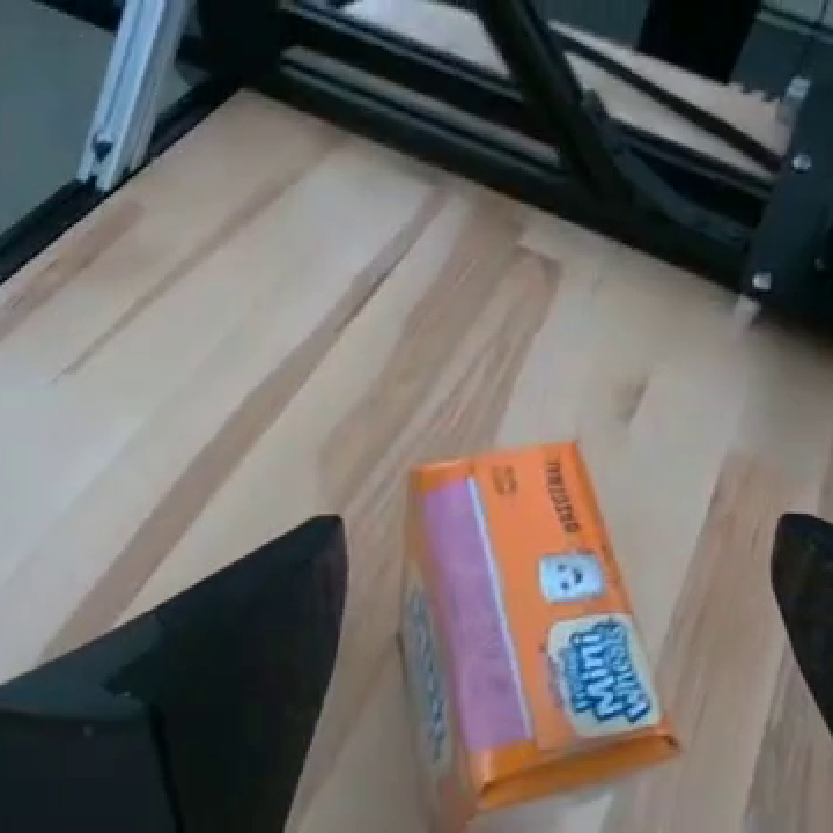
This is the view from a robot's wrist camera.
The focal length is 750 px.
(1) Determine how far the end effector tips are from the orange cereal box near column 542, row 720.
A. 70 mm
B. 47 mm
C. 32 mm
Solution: B
